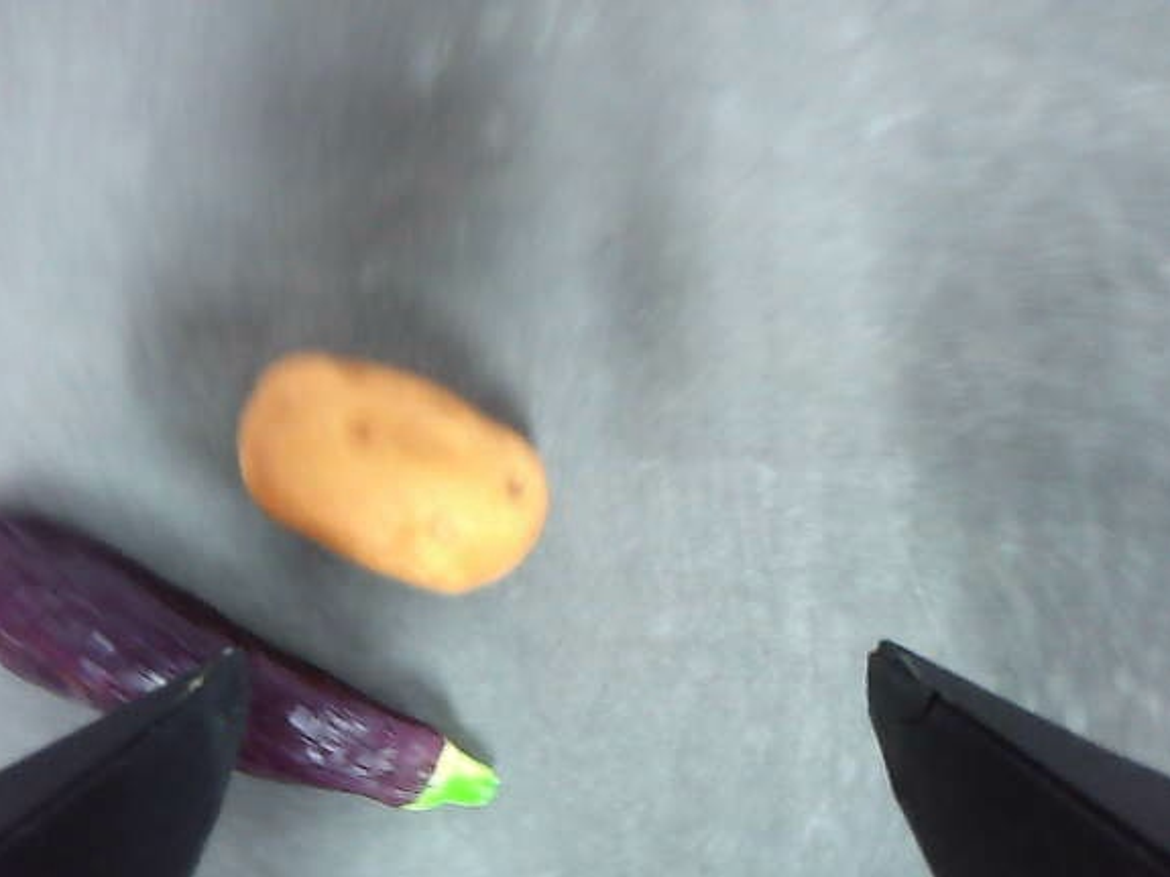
| the brown potato seen at [363, 452] width across (centimetres) | 6 |
| measured depth of the brown potato seen at [363, 452] (centimetres) | 26 |
| approx. length of the brown potato seen at [363, 452] (centimetres) | 9 |
